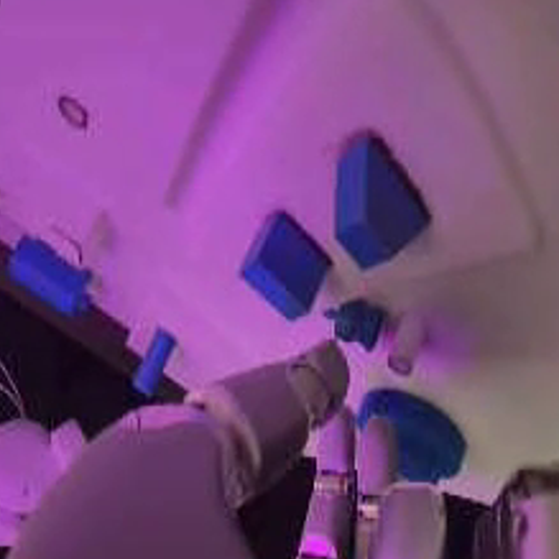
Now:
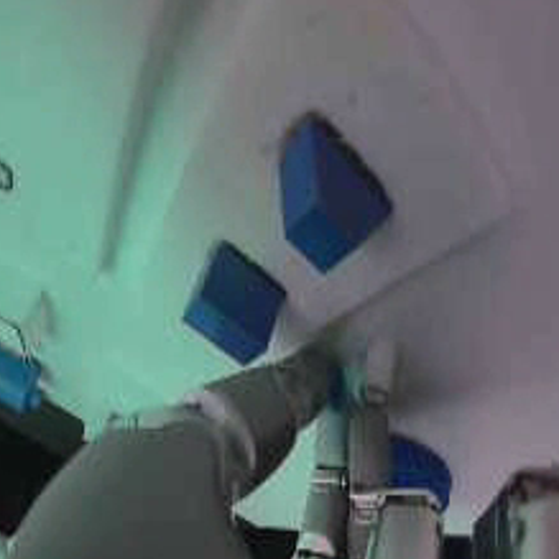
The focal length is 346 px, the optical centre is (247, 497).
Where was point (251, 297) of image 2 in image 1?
[300, 264]
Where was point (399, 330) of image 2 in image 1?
[430, 313]
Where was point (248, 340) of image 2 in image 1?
[293, 302]
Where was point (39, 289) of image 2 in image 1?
[101, 212]
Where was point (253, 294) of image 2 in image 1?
[303, 262]
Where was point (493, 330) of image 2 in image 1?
[513, 335]
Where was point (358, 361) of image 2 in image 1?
[390, 330]
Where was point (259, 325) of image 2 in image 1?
[303, 292]
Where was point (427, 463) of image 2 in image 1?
[445, 429]
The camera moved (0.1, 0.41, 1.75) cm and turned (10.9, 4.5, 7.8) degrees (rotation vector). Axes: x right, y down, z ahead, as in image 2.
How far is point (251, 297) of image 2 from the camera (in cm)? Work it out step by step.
Match in image 1: (300, 264)
Lens distortion: too large to triangulate
Estimated depth: about 8.2 cm
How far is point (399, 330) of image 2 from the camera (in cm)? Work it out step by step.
Match in image 1: (430, 313)
Lens distortion: too large to triangulate
Estimated depth: about 9.1 cm
